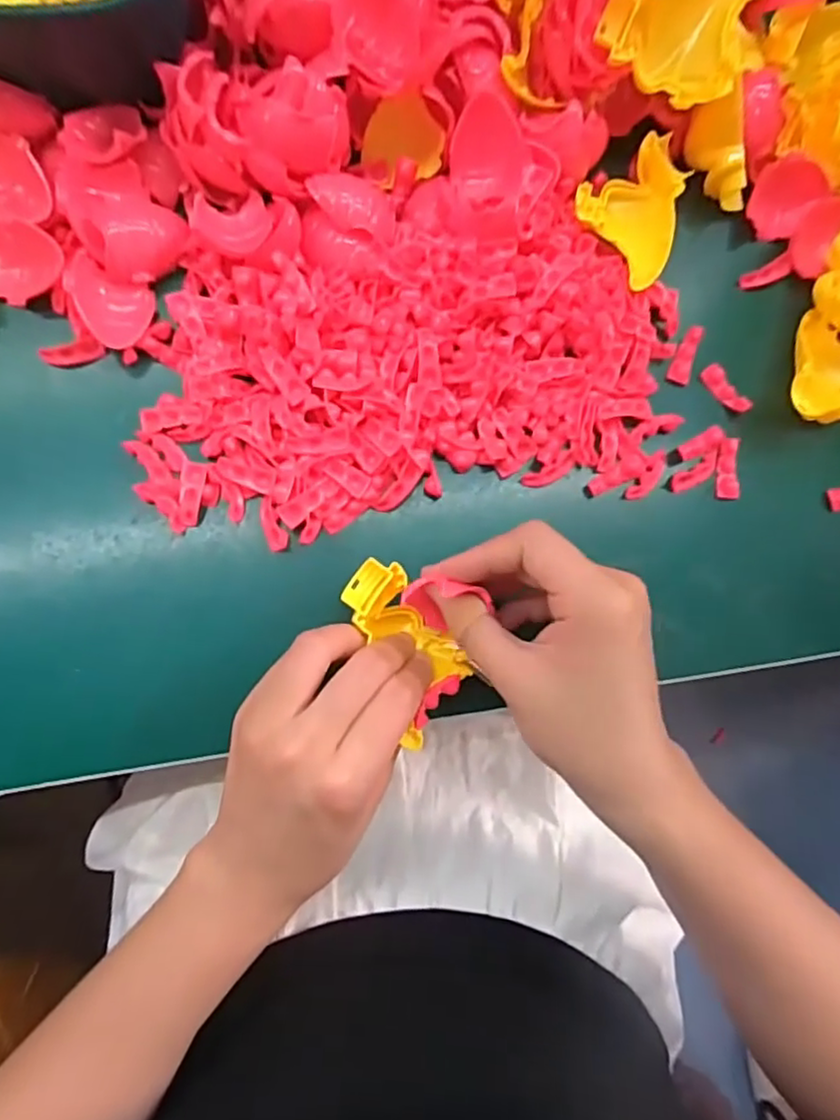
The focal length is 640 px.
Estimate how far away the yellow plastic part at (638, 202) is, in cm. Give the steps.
Endpoints: (580, 184), (654, 284)
Physical size: about 6.2 cm
Size in pixels = sqrt((654 - 580)^2 + (284 - 184)^2) = 124 px
Depth = focal length * physical size / size in pixels = 640 * 6.2 / 124 = 32.0 cm
